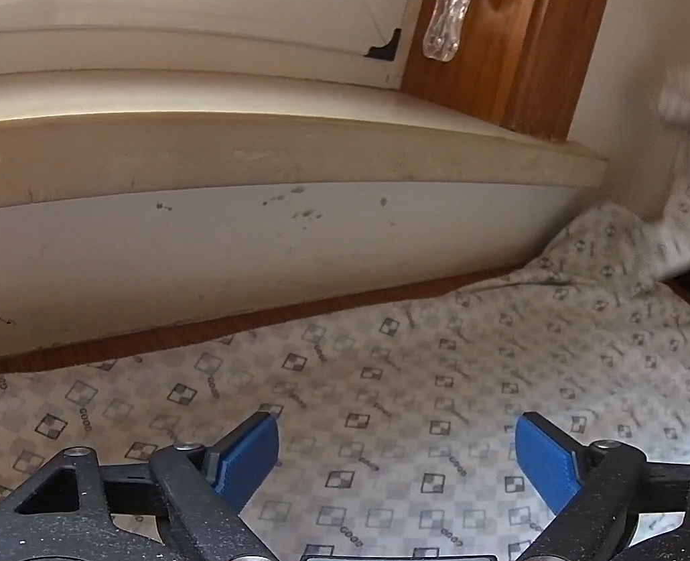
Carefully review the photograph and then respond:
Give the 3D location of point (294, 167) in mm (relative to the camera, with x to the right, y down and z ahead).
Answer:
(-20, -45, 196)

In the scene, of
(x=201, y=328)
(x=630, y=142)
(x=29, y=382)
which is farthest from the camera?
(x=630, y=142)

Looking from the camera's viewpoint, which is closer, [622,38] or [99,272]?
[99,272]

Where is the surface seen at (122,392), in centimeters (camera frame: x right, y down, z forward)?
(-8.5, 4.1, 17.4)

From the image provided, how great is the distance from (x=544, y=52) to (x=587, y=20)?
0.172 ft

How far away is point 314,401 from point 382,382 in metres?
0.035

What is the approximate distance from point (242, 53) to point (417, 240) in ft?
0.550

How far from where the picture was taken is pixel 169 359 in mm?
196

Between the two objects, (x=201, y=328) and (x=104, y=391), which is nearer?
(x=104, y=391)

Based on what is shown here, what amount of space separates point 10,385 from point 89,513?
0.112 meters

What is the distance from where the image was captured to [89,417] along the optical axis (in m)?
0.159

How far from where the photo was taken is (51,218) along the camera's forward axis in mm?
182

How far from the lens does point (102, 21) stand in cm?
23.1

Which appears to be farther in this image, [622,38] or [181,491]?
[622,38]

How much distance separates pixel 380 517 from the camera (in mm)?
155

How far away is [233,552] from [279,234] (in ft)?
0.672

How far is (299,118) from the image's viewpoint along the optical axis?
0.187m

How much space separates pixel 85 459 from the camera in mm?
89

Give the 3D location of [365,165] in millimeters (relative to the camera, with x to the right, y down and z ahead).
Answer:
(8, -50, 217)

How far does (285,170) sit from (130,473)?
134mm

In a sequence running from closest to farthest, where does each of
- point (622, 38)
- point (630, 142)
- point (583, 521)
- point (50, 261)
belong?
point (583, 521) → point (50, 261) → point (622, 38) → point (630, 142)

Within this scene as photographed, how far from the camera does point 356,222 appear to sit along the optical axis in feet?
0.931

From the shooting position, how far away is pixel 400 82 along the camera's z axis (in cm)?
37.3
